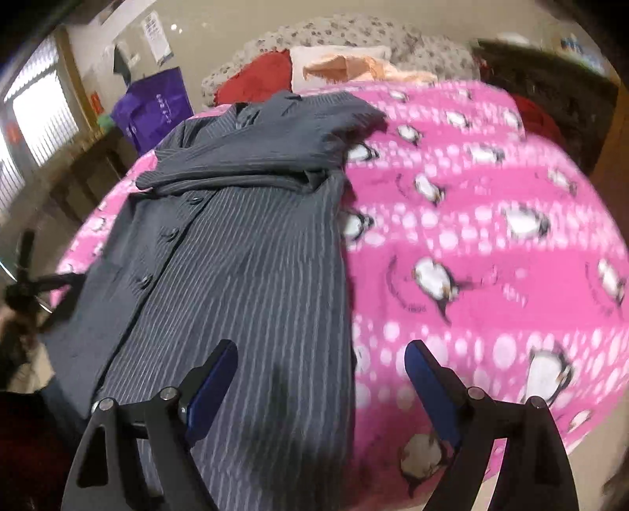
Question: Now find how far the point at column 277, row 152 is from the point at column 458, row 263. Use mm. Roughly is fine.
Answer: 259mm.

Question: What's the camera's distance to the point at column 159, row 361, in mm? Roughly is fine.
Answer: 165mm.

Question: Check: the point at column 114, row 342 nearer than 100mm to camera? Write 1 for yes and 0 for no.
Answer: 0

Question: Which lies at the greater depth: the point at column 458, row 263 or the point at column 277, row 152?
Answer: The point at column 277, row 152.

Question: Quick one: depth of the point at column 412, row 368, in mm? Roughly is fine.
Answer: 104mm.

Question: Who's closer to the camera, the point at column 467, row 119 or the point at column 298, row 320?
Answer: The point at column 298, row 320.

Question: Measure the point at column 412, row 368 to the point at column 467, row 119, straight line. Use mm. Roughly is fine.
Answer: 437mm.

